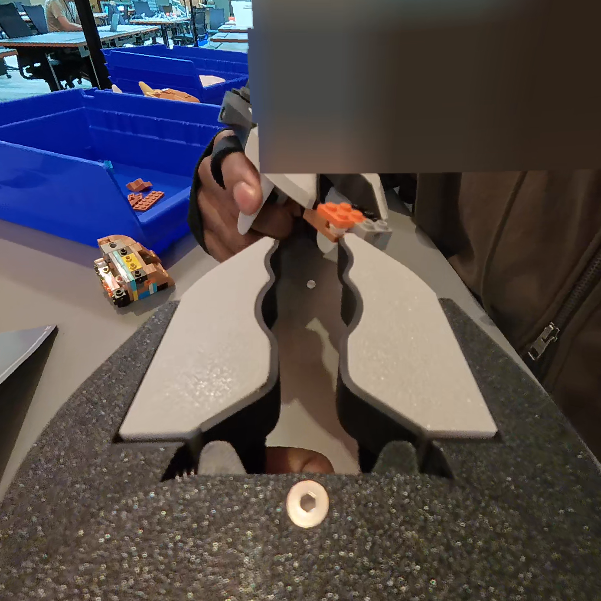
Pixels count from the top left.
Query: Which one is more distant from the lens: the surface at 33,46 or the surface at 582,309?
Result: the surface at 33,46
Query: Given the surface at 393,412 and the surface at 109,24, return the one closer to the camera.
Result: the surface at 393,412
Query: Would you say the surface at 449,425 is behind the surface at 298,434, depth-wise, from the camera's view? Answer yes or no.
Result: no
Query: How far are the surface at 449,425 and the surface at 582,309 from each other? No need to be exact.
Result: 0.21m
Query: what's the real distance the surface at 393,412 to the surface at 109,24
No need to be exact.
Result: 6.54m
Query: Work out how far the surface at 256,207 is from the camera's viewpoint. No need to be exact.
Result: 0.17m
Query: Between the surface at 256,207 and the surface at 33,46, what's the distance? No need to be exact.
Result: 4.28m
